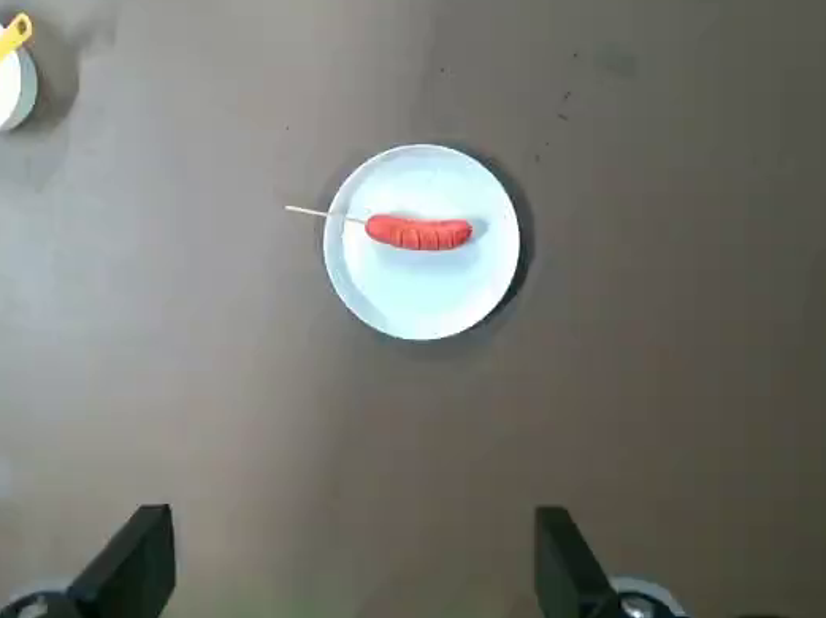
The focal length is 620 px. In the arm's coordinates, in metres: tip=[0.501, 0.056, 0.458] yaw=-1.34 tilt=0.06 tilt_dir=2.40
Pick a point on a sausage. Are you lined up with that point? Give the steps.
Sausage: pixel (392, 230)
Spot straight below the gripper: (406, 285)
Gap right in the image ≈ -0.012 m
Gap up in the image ≈ 0.055 m
Image right, in the arm's axes = (cos(yaw), sin(yaw)) = (cos(-1.34), sin(-1.34)) = (0.229, -0.973)
Image up, in the arm's axes = (-sin(yaw), cos(yaw)) = (0.973, 0.229)
Move = gap right × image right + gap up × image up = -0.012 × (0.229, -0.973) + 0.055 × (0.973, 0.229) = (0.051, 0.024) m
Goal = tip + move = (0.501, 0.056) + (0.051, 0.024) = (0.552, 0.080) m
Distance to move = √(0.051² + 0.024²) = 0.056 m
Lined up (within 0.02 m)? 0.056 ≥ 0.02, so no
